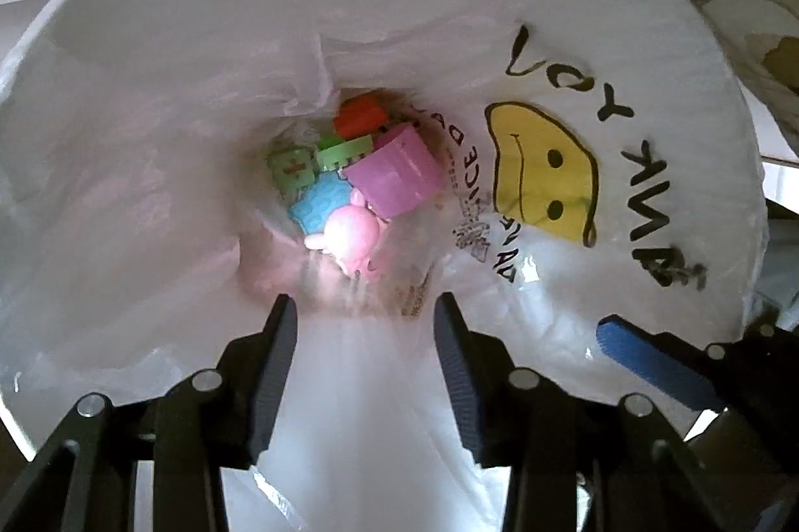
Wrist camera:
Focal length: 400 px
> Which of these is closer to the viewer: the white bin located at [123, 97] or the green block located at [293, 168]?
The white bin.
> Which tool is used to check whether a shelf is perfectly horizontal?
A spirit level
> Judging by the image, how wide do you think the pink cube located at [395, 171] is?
6.1 centimetres.
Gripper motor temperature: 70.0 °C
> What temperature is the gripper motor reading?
70.0 °C
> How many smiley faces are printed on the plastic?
There is one smiley face.
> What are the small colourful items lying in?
A white plastic bag or bag-lined bin
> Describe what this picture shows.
Black gripper fingers reach over a white plastic bag with a few small colourful toys at the bottom and a yellow smiley face printed on its side.
